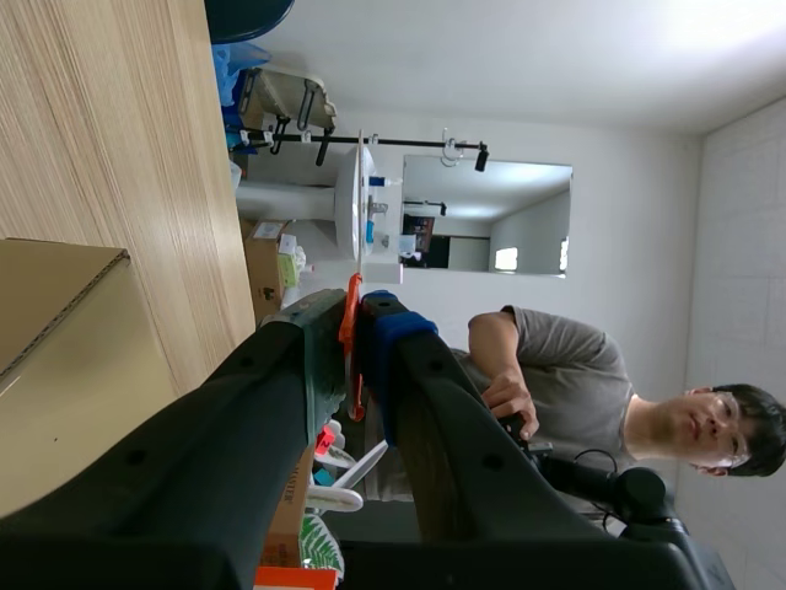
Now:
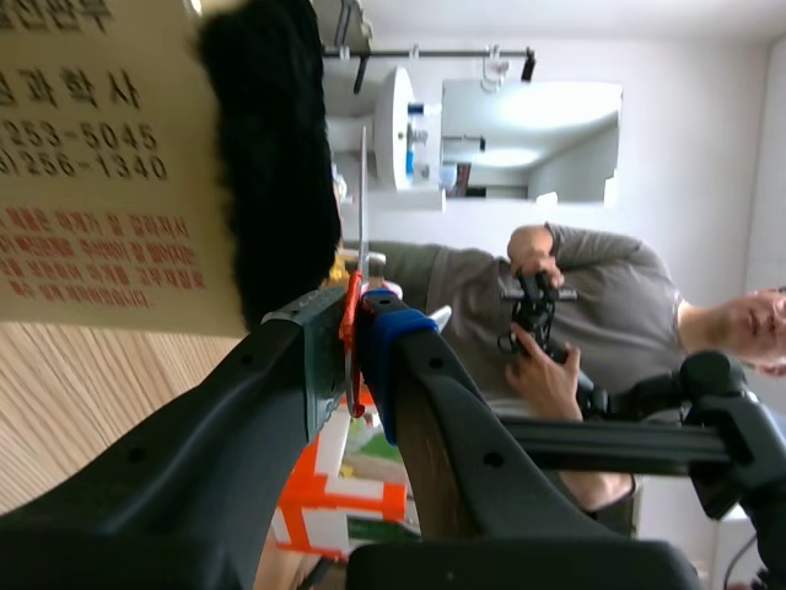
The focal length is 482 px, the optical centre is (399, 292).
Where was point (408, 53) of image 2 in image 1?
[367, 140]
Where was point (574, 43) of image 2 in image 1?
[528, 126]
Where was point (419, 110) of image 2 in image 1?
[380, 182]
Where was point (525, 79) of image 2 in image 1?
[478, 169]
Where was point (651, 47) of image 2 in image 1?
[599, 133]
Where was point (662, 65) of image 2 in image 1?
[609, 150]
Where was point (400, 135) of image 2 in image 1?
[361, 209]
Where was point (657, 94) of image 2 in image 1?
[605, 176]
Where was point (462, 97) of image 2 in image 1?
[423, 170]
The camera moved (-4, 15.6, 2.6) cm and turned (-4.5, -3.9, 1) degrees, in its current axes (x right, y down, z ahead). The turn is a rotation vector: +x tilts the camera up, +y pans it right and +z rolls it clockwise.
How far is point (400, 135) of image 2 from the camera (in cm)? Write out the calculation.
Match in image 1: (361, 209)
Lens distortion: small
With the camera's turn undone = (361, 209) rotated by (4.5, 3.9, -1) degrees = (392, 170)
Shift in y = 170 − 135 = 35 px
Pixels from centre = 170 − 292 = -122 px
Depth = (focal length × move down − pixels from centre × move ahead) ÷ shift = (482 × 15.6 − (-122) × 2.6) ÷ 35 = (7519.2 − (-317.2)) ÷ 35 = 7836.4 ÷ 35 = 223.9 cm
